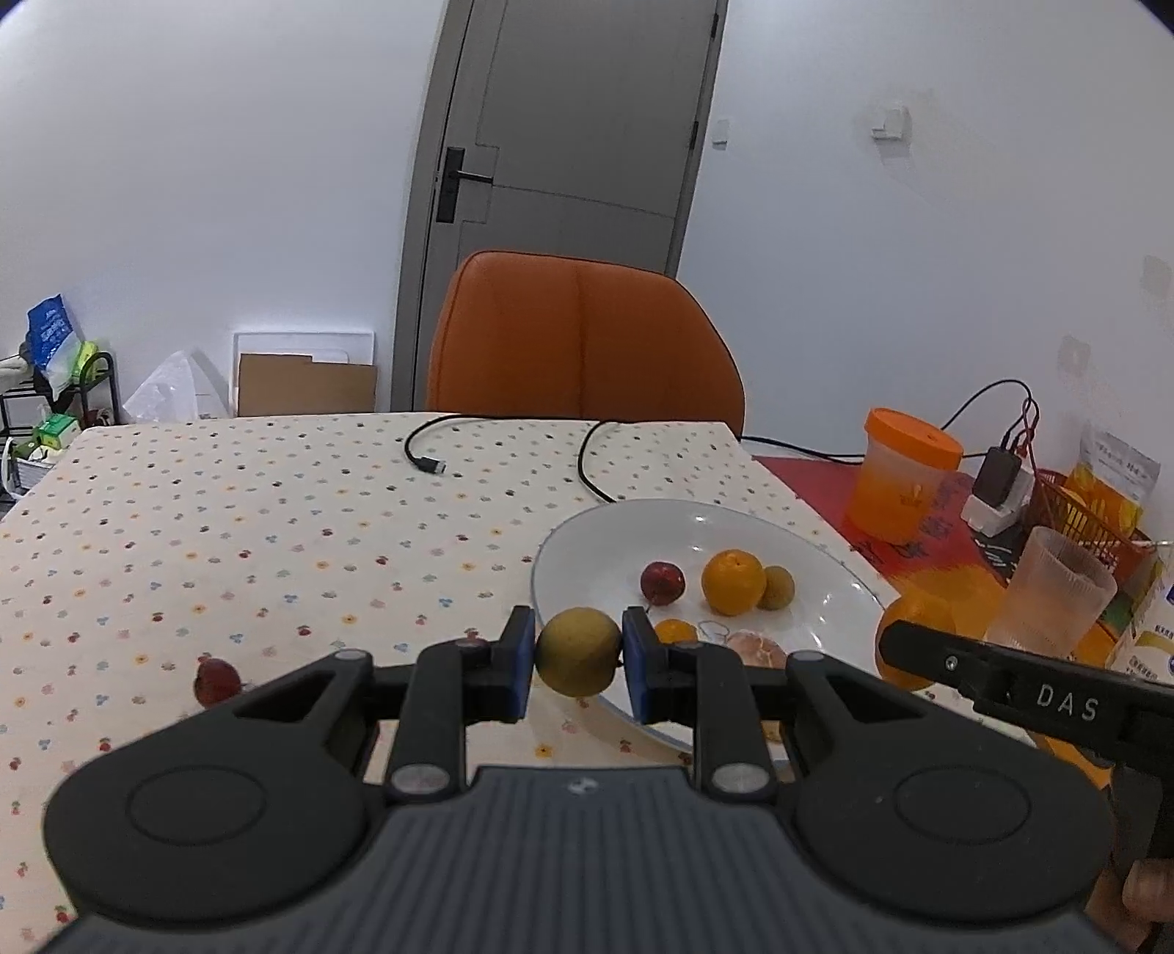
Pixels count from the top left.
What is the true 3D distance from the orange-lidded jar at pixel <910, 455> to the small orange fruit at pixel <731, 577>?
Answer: 24.4 cm.
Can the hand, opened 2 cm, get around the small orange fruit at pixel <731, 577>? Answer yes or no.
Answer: No.
